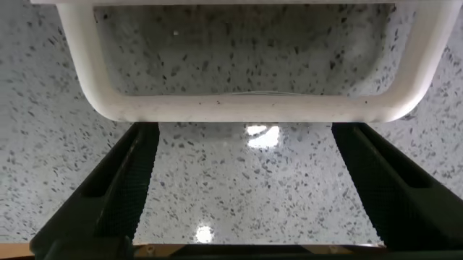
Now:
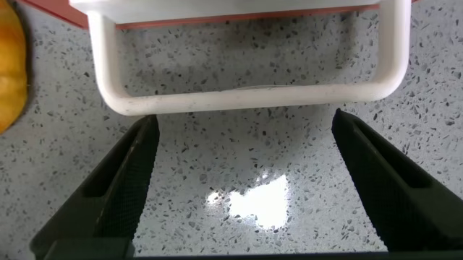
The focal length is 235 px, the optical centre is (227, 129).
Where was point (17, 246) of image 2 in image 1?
out of view
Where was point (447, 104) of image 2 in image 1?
out of view
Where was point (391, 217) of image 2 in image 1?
on the gripper
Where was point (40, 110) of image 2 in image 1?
out of view
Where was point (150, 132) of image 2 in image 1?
on the gripper
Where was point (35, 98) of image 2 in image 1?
out of view
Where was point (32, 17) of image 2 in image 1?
out of view
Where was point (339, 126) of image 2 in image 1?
on the gripper
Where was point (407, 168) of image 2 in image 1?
on the gripper
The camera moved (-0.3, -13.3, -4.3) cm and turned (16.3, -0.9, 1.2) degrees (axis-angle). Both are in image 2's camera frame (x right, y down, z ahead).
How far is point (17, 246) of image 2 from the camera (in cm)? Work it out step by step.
Match in image 1: out of view, so can't triangulate
Depth by eye ≈ 17.2 cm
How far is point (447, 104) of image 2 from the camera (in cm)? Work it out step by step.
Match in image 1: out of view, so can't triangulate
Depth by eye ≈ 15.3 cm
